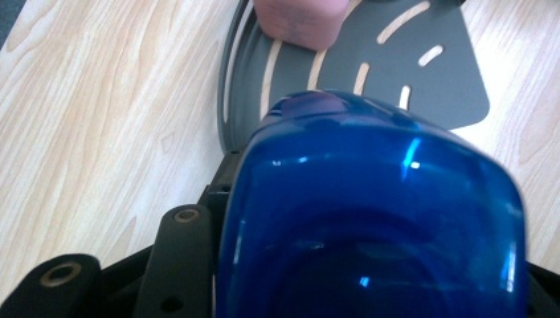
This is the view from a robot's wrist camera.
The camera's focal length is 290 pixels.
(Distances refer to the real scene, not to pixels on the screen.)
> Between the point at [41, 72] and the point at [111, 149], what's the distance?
10.4 cm
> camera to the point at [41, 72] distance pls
27.3 cm
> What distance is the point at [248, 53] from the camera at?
25.6 cm
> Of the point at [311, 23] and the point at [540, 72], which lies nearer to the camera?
the point at [311, 23]
